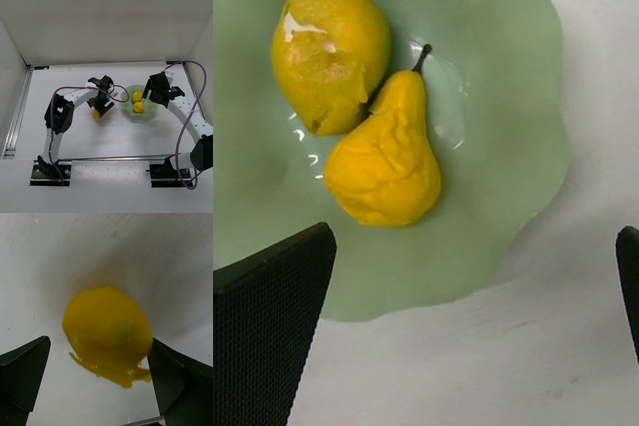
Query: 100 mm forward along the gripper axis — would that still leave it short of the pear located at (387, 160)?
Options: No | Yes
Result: No
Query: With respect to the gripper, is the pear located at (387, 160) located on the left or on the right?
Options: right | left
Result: left
